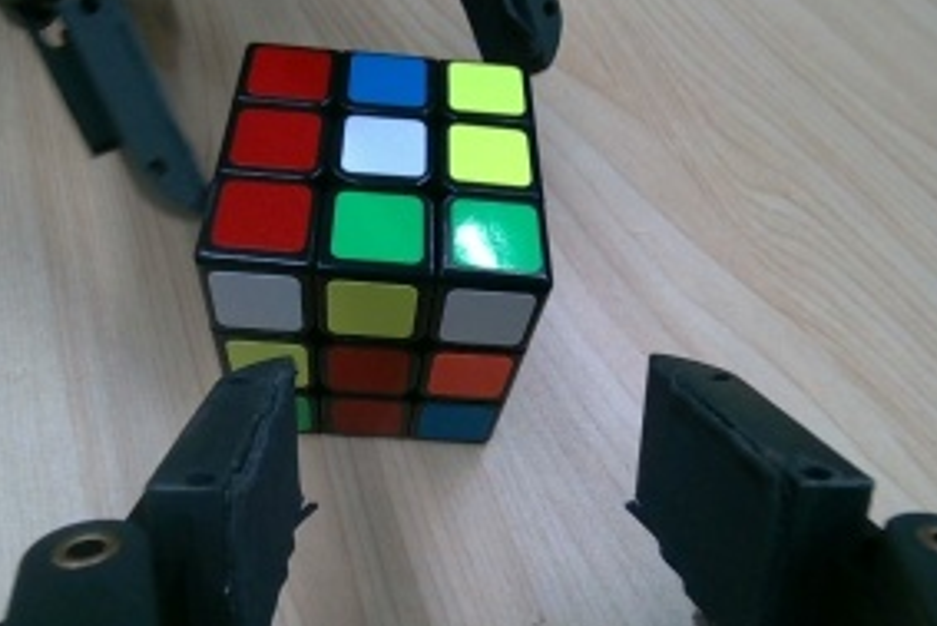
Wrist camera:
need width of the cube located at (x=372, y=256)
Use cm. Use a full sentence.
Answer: Side to side, the width of the cube located at (x=372, y=256) is about 4.7 cm.
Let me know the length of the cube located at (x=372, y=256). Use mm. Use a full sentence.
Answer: The actual length of the cube located at (x=372, y=256) is close to 74 mm.
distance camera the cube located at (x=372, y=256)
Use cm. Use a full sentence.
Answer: In this image, the depth of the cube located at (x=372, y=256) is roughly 9.7 cm.
